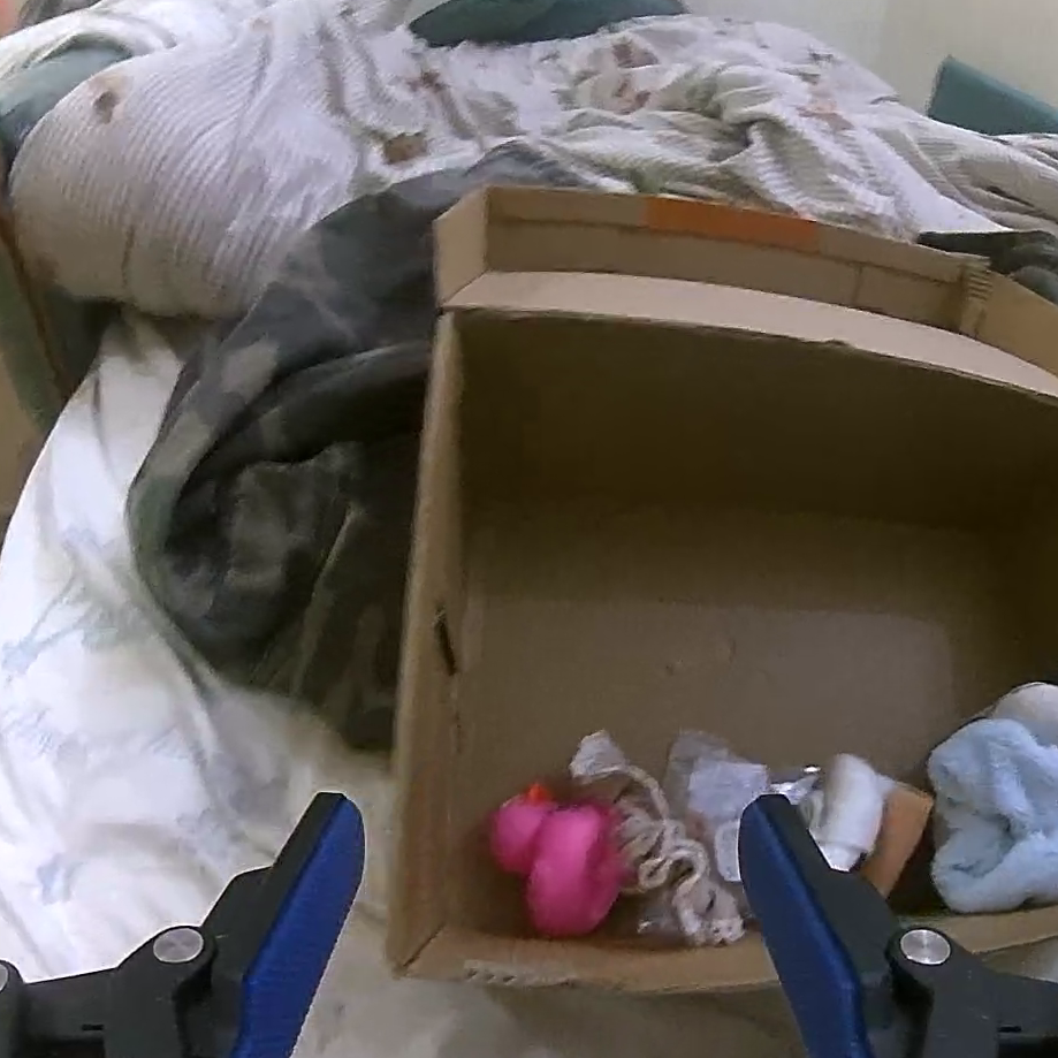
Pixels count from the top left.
Looking at the picture, what's the actual width of the pink toy duck?
1. 1.3 inches 2. 0.8 inches
1

From the camera's point of view, is the light blue plush toy or the cardboard box located at (811,526) farther away?
1. the light blue plush toy 2. the cardboard box
2

distance camera the pink toy duck
1. 8.2 inches 2. 5.8 inches 3. 16.4 inches 4. 11.6 inches
1

